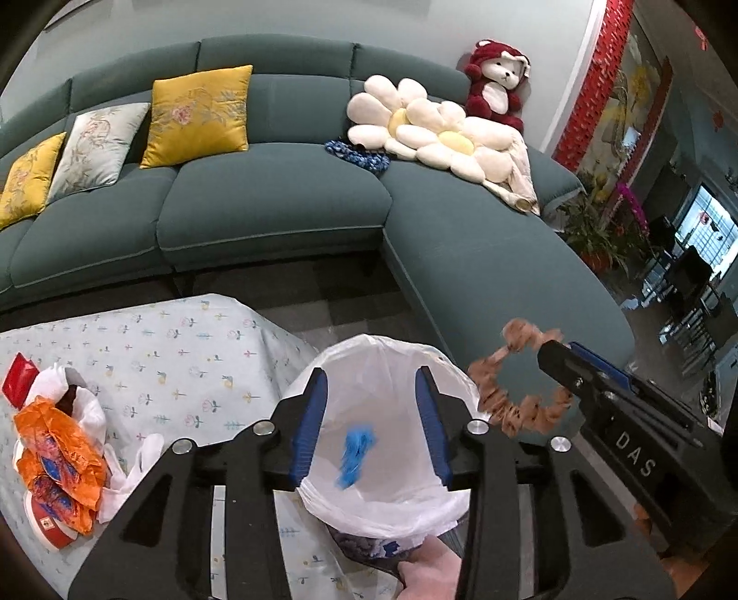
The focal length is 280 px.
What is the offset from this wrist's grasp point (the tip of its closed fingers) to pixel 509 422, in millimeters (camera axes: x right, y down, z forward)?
(87, 42, 19)

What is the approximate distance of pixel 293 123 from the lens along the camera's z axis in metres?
0.973

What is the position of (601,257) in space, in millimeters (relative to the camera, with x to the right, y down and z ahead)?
(1369, -250, 1253)

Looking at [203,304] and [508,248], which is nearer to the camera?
[203,304]

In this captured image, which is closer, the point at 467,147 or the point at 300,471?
the point at 300,471

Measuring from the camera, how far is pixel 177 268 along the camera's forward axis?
28.79 inches

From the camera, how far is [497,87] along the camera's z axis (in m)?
1.175

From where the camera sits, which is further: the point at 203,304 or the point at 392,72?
the point at 392,72

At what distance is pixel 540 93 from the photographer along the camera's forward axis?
3.535 ft

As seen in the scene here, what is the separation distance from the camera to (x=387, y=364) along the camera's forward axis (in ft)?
1.291

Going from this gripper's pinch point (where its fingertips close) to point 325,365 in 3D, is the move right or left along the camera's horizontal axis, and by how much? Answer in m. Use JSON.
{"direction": "left", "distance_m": 0.053}

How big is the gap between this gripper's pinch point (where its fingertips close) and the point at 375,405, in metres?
0.363

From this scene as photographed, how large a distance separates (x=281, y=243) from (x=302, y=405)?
0.729 metres

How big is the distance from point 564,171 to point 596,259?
1.869 ft

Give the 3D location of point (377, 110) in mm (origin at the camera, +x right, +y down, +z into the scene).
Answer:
(33, -816, 1031)

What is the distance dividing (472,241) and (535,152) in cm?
91.3

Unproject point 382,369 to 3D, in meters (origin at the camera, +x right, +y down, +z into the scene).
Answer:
(0.018, 0.101, 0.402)

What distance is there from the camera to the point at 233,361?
33.0 cm

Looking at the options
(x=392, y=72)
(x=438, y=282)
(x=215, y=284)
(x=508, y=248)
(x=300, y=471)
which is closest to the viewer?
(x=300, y=471)

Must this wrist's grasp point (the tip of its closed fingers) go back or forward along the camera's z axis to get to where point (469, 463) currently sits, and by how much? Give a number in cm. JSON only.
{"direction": "back", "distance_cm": 6.3}

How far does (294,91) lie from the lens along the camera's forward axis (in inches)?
36.73

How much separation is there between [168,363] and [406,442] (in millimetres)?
396

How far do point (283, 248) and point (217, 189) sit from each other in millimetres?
263

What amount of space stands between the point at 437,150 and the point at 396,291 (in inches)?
24.12

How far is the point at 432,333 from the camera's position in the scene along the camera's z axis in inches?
25.71

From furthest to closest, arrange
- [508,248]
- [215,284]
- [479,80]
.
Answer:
[479,80] > [215,284] > [508,248]

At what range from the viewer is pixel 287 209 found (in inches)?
28.19
